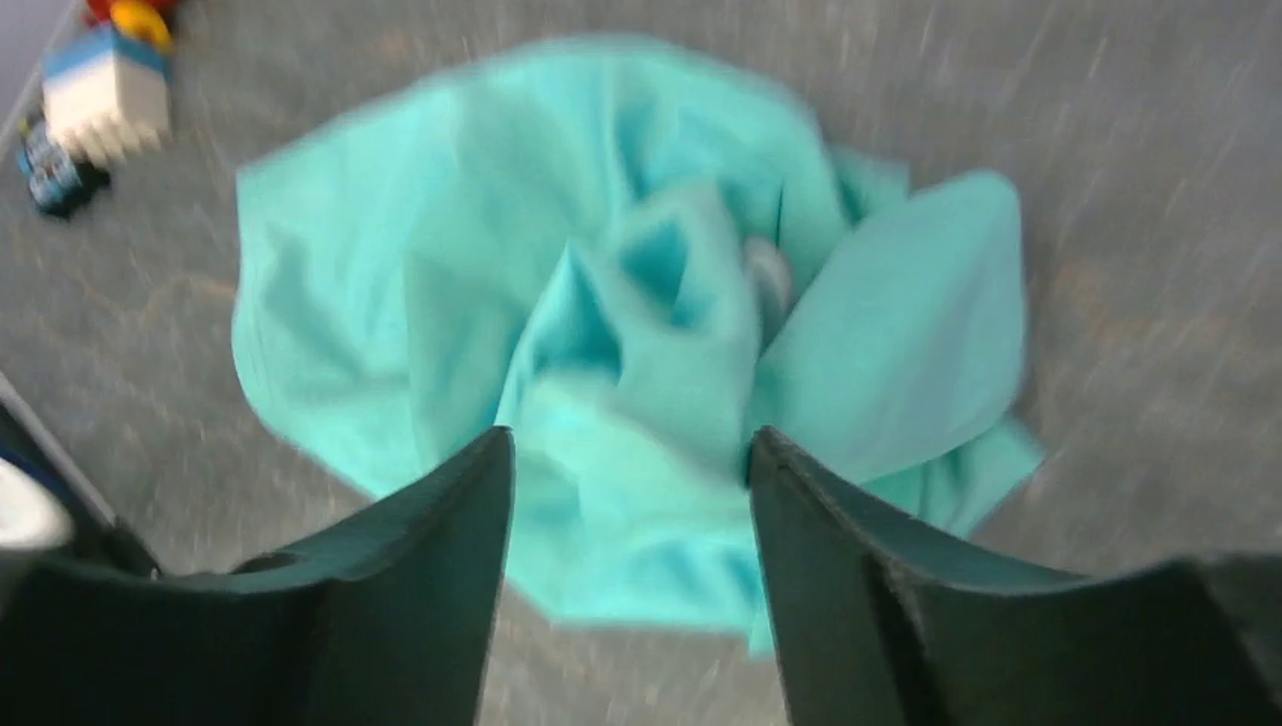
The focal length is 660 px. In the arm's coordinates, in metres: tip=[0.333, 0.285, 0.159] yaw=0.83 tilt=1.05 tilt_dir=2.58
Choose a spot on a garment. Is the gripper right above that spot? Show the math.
Garment: at (496, 276)
Spot straight below the gripper: (698, 443)
Offset right in the picture ≈ -0.112 m
Offset up in the picture ≈ 0.082 m
Picture right, in the arm's axes = (cos(yaw), sin(yaw)) = (cos(0.83), sin(0.83)) = (0.675, 0.738)
Picture up, in the arm's axes = (-sin(yaw), cos(yaw)) = (-0.738, 0.675)
Move = offset right × picture right + offset up × picture up = -0.112 × (0.675, 0.738) + 0.082 × (-0.738, 0.675) = (-0.136, -0.027) m
Target = tip + move = (0.333, 0.285) + (-0.136, -0.027) = (0.197, 0.258) m
Length of the move = √((-0.136)² + (-0.027)²) = 0.139 m
Lined up (within 0.02 m)? 0.139 ≥ 0.02, so no
